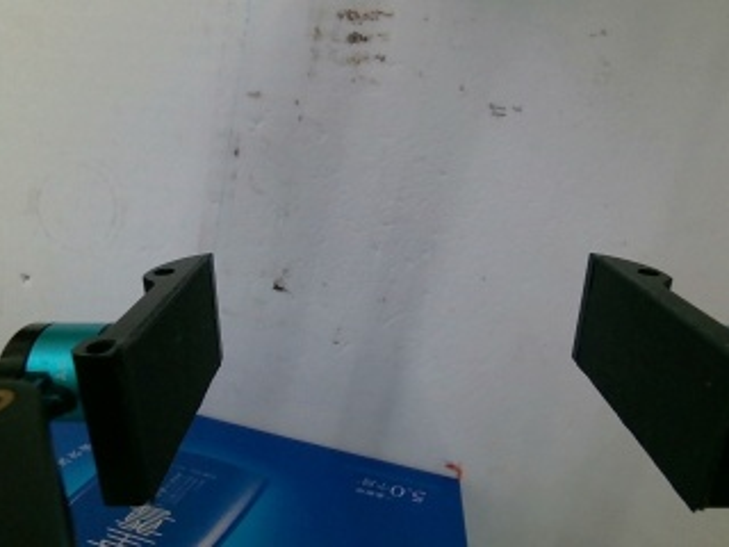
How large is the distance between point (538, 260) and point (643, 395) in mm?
169

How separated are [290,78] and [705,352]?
23.4cm

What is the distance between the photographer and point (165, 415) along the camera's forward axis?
8.0cm

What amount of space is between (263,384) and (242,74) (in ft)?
0.55

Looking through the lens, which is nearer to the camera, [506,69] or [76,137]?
[506,69]

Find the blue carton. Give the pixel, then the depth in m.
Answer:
(317, 502), 0.216 m

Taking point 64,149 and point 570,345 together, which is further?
point 64,149

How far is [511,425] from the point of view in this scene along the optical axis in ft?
0.85

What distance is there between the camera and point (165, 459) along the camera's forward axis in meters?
0.08

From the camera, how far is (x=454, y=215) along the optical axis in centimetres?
25.3

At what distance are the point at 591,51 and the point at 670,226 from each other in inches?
3.69

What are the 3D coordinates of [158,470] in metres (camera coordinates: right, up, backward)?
(-0.033, -0.031, -0.078)

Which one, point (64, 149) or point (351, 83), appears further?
point (64, 149)

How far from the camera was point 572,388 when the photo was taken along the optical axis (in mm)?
253

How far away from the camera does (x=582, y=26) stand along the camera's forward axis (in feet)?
0.79

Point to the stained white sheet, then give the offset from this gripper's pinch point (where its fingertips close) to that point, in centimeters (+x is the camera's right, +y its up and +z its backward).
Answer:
[420, 206], offset (2.1, 4.2, -14.1)

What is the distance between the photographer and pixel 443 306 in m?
0.26

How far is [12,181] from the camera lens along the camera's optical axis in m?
0.28

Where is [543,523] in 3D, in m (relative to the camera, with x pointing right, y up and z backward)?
(0.094, -0.131, -0.260)
